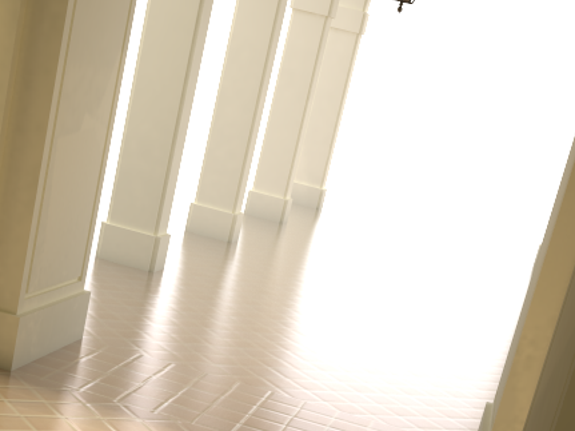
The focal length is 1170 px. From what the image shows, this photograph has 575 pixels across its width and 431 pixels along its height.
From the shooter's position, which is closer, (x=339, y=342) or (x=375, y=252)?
(x=339, y=342)

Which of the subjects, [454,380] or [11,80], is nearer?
[11,80]

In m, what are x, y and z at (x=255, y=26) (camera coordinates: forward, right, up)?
(17.42, -0.46, 2.61)

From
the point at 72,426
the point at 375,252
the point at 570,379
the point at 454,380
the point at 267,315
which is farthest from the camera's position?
the point at 375,252

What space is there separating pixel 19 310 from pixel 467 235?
1946cm

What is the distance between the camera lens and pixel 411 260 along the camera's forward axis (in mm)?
20545

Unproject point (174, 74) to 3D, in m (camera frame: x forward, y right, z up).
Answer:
(13.75, -1.28, 1.55)

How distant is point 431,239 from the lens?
80.9 ft

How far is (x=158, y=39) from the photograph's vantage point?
1376 centimetres

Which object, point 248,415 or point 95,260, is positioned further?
point 95,260

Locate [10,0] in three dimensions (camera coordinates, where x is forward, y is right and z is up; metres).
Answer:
(8.46, -1.91, 1.44)

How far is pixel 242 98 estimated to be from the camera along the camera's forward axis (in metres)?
17.5

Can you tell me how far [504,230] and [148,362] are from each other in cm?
2212

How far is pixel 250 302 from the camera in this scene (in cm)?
1355

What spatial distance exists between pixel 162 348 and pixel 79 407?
226 cm

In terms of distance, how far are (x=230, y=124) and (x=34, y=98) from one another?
9.07 metres

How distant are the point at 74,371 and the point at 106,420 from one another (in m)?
1.13

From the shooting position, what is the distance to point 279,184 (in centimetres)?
2143

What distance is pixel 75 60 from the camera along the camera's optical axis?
8.84m

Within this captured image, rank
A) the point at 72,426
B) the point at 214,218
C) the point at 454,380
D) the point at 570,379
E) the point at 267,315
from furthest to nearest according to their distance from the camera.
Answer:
1. the point at 214,218
2. the point at 267,315
3. the point at 454,380
4. the point at 72,426
5. the point at 570,379

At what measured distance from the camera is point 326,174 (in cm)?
2524

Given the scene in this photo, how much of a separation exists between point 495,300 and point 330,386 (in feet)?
26.8

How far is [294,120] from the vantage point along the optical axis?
21.3m
